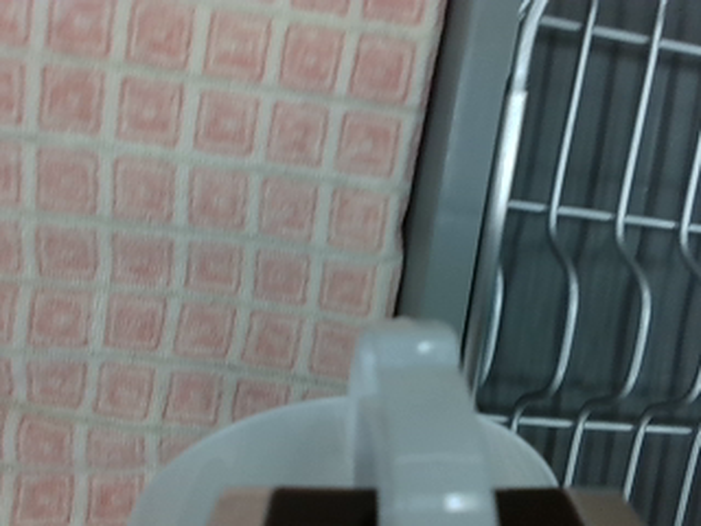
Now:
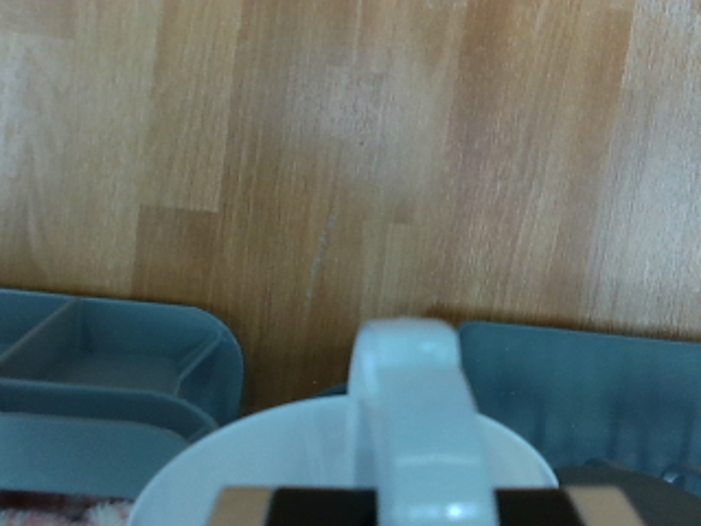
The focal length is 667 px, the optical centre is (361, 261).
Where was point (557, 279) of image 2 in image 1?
out of view
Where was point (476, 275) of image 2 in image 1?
out of view
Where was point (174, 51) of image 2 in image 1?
out of view
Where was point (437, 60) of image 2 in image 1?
out of view
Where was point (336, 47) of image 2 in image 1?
out of view
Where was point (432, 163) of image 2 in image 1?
out of view
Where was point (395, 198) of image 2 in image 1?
out of view
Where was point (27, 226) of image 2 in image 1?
out of view
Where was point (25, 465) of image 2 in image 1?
out of view
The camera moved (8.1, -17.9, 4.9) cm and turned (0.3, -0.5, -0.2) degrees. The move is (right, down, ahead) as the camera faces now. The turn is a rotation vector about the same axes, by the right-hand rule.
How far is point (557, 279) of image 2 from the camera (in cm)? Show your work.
In image 1: out of view, so can't triangulate
Depth ≈ 27.1 cm
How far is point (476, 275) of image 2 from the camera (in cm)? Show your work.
In image 1: out of view, so can't triangulate
Depth ≈ 26.5 cm
